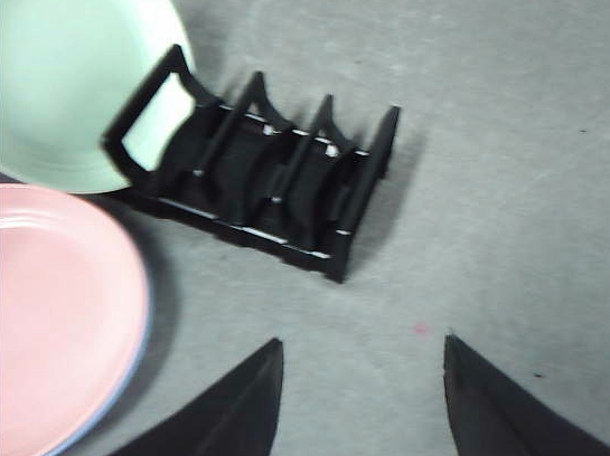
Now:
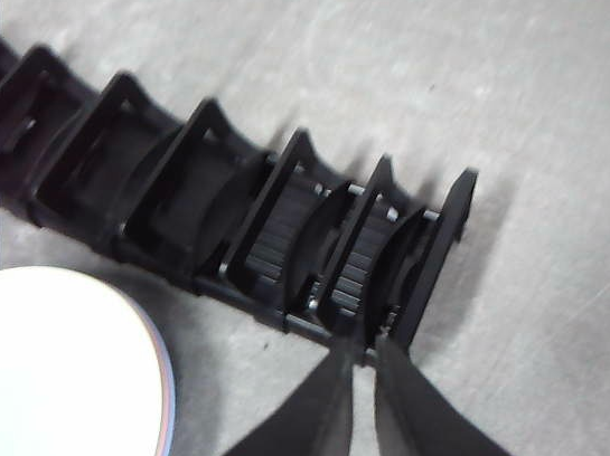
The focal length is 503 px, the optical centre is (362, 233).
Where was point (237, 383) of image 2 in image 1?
[200, 287]
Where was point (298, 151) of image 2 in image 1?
[254, 89]
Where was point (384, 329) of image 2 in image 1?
[327, 237]
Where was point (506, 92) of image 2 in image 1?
[417, 69]
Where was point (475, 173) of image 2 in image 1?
[397, 110]
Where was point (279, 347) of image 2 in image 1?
[235, 257]
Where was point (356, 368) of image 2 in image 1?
[303, 272]
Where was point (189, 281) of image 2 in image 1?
[155, 200]
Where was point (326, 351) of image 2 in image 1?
[276, 259]
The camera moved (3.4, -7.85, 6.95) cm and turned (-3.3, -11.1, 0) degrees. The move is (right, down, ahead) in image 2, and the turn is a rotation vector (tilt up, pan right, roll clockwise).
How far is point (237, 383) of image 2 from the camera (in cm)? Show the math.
Same point in image 1: (200, 287)
Lens distortion: small
With the camera's turn undone = (200, 287) rotated by (3.3, 11.1, 0) degrees = (303, 256)
Disparity in y = 256 - 383 = -127 px
Pixels from centre = 256 - 233 = 23 px
Depth = (focal length * move down - pixels from centre * move ahead) / disparity = (503 * (-7.85) - 23 * 6.95) / (-127) = (-3948.55 - 159.85) / (-127) = -4108.4 / (-127) = 32.3 cm
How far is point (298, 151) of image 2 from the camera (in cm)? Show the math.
Same point in image 1: (254, 89)
Lens distortion: small
With the camera's turn undone = (254, 89) rotated by (3.3, 11.1, 0) degrees = (352, 61)
Disparity in y = 61 - 151 = -90 px
Pixels from centre = 61 - 233 = -172 px
Depth = (focal length * move down - pixels from centre * move ahead) / disparity = (503 * (-7.85) - (-172) * 6.95) / (-90) = (-3948.55 - (-1195.4)) / (-90) = -2753.15 / (-90) = 30.6 cm
